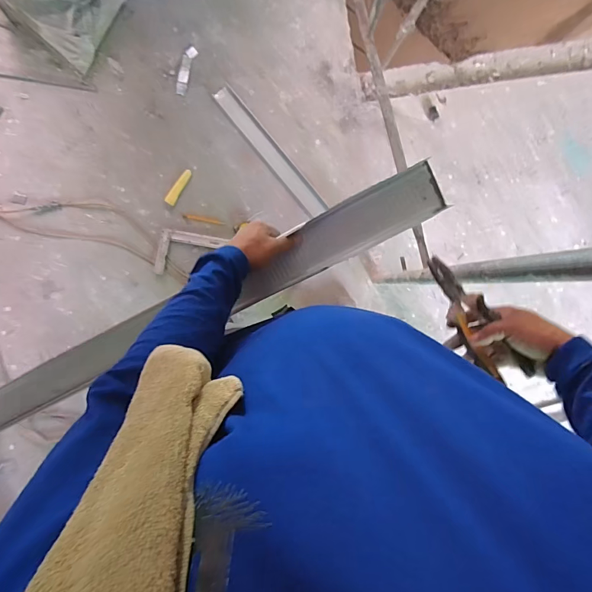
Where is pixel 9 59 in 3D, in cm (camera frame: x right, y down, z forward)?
(-94.6, -78.0, 123.7)

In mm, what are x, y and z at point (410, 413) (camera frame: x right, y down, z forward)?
(68, 70, 222)

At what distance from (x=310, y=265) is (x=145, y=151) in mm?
944

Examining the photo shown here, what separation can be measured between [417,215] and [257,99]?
95.7 centimetres

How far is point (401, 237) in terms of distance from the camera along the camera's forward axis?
1306 millimetres

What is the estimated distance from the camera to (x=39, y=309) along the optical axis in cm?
121.3

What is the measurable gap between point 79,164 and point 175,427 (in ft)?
4.332

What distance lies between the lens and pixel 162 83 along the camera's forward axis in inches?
49.84

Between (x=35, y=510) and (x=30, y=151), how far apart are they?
138.1 cm

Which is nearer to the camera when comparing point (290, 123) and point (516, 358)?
point (516, 358)

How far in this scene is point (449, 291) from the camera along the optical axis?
53.5 cm

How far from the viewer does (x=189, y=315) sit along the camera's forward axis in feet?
1.392

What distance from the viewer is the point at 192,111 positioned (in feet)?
4.162

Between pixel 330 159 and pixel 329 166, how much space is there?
0.025 m

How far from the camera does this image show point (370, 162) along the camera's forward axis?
130.3cm

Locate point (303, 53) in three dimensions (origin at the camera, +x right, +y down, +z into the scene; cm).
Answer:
(2.8, -83.7, 129.5)

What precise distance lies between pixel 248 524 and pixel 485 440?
13.4cm

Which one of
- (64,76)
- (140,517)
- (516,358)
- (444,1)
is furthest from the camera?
(444,1)

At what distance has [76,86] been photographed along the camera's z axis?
1.234 metres

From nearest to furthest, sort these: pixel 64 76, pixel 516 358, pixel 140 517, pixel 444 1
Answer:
pixel 140 517 → pixel 516 358 → pixel 64 76 → pixel 444 1

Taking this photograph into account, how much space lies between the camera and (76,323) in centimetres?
121.4

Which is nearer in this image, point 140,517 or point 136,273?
point 140,517
